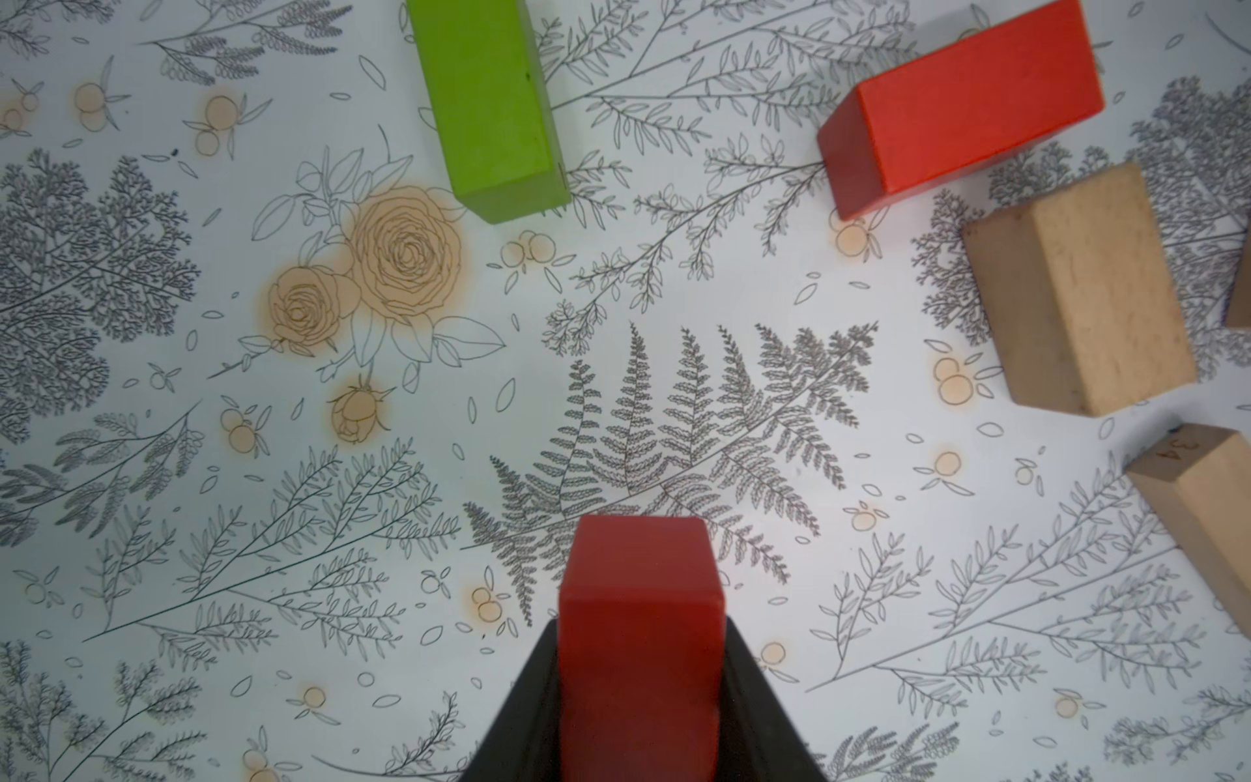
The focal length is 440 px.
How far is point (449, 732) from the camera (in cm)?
17.1
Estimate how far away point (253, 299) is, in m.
0.158
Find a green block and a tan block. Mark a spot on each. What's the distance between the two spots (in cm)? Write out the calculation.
Green block: at (475, 36), depth ≈ 11.9 cm
Tan block: at (1066, 256), depth ≈ 11.8 cm
Offset across the image ≈ 16.9 cm
Depth offset = 11.9 − 11.8 = 0.1 cm
Total distance = √(offset across the image² + depth offset²) = √(16.9² + 0.1²) = 16.9 cm
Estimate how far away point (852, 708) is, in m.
0.163
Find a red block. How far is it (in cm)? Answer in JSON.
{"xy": [927, 123], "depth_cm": 11.7}
